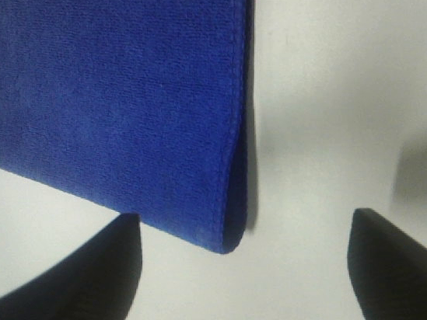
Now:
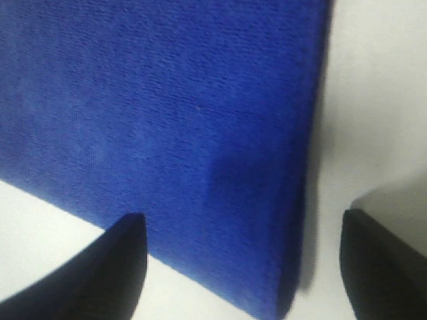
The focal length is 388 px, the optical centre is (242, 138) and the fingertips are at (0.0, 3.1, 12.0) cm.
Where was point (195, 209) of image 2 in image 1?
[161, 170]
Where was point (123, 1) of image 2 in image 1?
[100, 5]
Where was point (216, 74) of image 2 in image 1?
[173, 56]
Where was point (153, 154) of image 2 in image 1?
[128, 128]
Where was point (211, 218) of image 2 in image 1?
[173, 176]
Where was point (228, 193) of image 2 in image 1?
[185, 153]
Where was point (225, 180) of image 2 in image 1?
[183, 143]
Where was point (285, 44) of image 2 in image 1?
[221, 28]
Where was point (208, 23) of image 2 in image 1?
[165, 17]
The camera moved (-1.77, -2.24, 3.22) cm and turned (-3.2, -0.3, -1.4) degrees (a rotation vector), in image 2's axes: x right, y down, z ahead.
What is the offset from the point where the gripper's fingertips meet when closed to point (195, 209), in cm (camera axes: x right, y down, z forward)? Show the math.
Match in image 1: (161, 170)
Lens distortion: small
Without the rotation = (161, 170) rotated by (3.2, 0.3, 1.4) degrees = (163, 146)
Shift in y = 146 - 209 = -63 px
Pixels from centre = 146 - 138 = 8 px
Depth = (focal length * move down - pixels from centre * move ahead) / shift = (388 * (-2.24) - 8 * 3.22) / (-63) = (-869.12 - 25.76) / (-63) = -894.88 / (-63) = 14.2 cm
Right of the camera = (x - centre x) * depth / focal length = (195 - 242) * 14.2 / 388 = -1.7 cm
Down from the camera = (y - centre y) * depth / focal length = (209 - 138) * 14.2 / 388 = 2.6 cm
From the fingertips = (right, down, depth) - fingertips = (-1.7, 2.6, 14.2) - (0.0, 3.1, 12.0) = (-1.7, -0.5, 2.2) cm
Is that point where the fingertips would close? no
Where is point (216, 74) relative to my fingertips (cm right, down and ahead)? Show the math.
Match in image 1: (173, 56)
Lens distortion: small
Without the rotation = (173, 56) rotated by (3.2, 0.3, 1.4) degrees = (176, 31)
Shift in y = 31 - 74 = -43 px
Pixels from centre = 31 - 138 = -107 px
Depth = (focal length * move down - pixels from centre * move ahead) / shift = (388 * (-2.24) - (-107) * 3.22) / (-43) = (-869.12 - (-344.54)) / (-43) = -524.58 / (-43) = 12.2 cm
Right of the camera = (x - centre x) * depth / focal length = (216 - 242) * 12.2 / 388 = -0.8 cm
Down from the camera = (y - centre y) * depth / focal length = (74 - 138) * 12.2 / 388 = -2.0 cm
From the fingertips = (right, down, depth) - fingertips = (-0.8, -2.0, 12.2) - (0.0, 3.1, 12.0) = (-0.8, -5.1, 0.2) cm
Is that point where the fingertips would close? no
